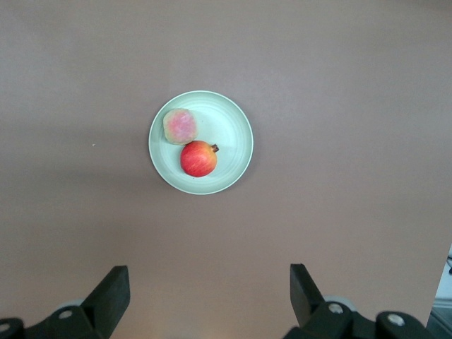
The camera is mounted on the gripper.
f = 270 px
The estimated width of the plate located at (223, 123) is 230 millimeters.
The red fruit located at (198, 157) appears at a camera distance of 562 millimeters.
The image puts the plate located at (223, 123) at a depth of 618 millimeters.
